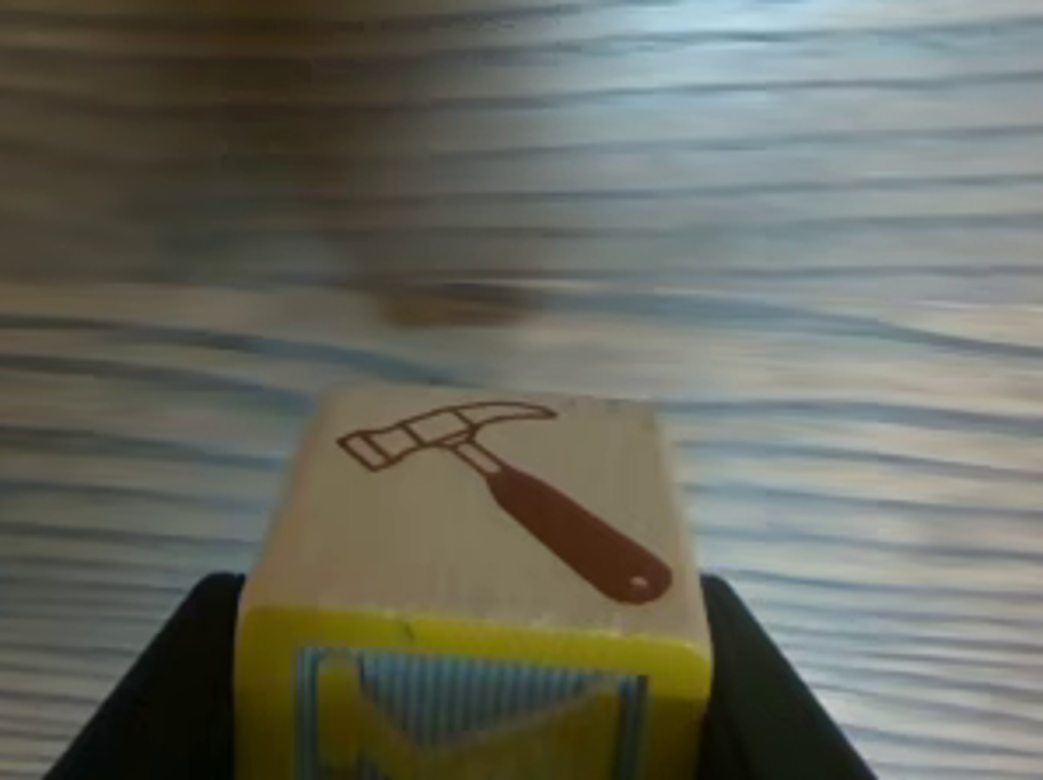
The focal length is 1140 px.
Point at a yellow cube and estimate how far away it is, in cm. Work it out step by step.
Location: (474, 627)
Edges: (239, 627), (705, 627)
Size in pixels = 705 - 239 = 466 px
True size ≈ 3.0 cm
Depth = focal length · true size / size in pixels = 1140 · 3.0 / 466 = 7.3 cm
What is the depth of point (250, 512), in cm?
13.8
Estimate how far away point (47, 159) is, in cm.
12.6
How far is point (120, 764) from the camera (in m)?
0.064
